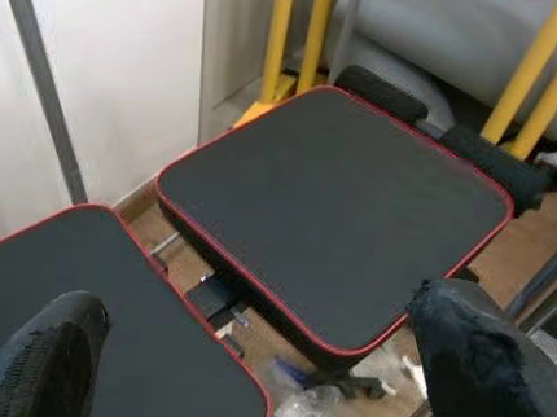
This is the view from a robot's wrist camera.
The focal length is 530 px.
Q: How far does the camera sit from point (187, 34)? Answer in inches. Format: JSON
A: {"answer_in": 36.2}
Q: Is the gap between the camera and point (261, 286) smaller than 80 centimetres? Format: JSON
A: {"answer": true}
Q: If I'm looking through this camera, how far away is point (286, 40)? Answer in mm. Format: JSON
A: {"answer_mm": 1261}
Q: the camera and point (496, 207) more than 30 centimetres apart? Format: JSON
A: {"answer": true}
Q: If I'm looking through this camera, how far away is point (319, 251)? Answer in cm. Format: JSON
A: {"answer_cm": 47.6}
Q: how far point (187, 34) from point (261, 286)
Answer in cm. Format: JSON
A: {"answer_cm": 61.6}
